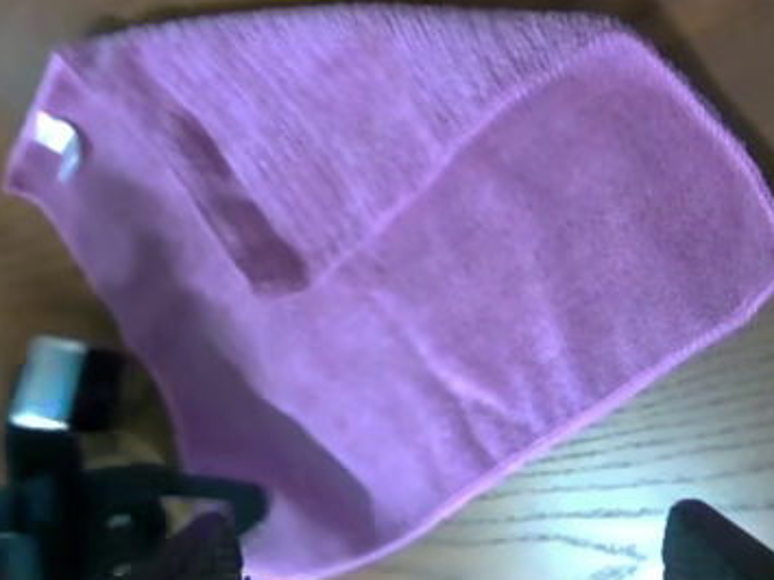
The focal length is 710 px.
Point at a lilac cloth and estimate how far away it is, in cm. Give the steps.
Location: (413, 214)
Edge pixels: (277, 10), (548, 445)
Apparent span = √((548 - 277)² + (445 - 10)²) = 513 px
True span ≈ 20.9 cm
Depth = focal length × true span / apparent span = 710 × 20.9 / 513 = 28.9 cm
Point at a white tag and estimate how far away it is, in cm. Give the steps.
Location: (55, 131)
Edge pixels: (41, 111), (75, 167)
Apparent span = √((75 - 41)² + (167 - 111)²) = 66 px
True span ≈ 3.3 cm
Depth = focal length × true span / apparent span = 710 × 3.3 / 66 = 35.5 cm
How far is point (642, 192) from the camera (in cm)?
24.4
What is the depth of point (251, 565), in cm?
37.2
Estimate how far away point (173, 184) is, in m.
0.354
